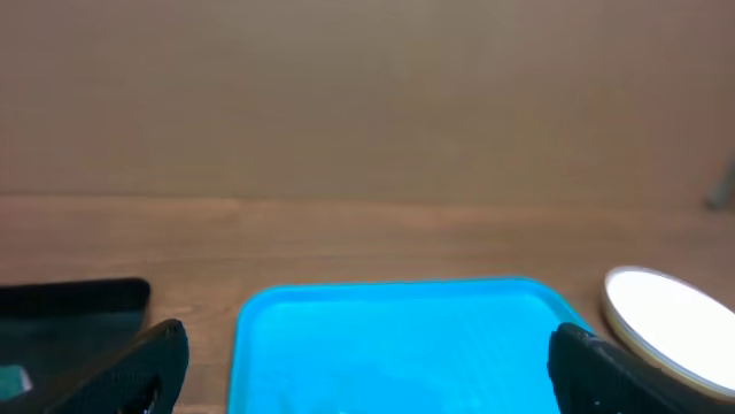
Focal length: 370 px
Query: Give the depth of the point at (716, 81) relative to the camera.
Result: 70.4cm, roughly.
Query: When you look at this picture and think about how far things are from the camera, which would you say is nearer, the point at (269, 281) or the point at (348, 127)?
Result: The closer one is the point at (269, 281).
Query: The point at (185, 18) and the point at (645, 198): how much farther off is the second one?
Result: Just about 33.5cm.
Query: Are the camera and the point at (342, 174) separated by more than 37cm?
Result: yes
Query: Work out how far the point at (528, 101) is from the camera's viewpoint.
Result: Depth: 65.3cm.
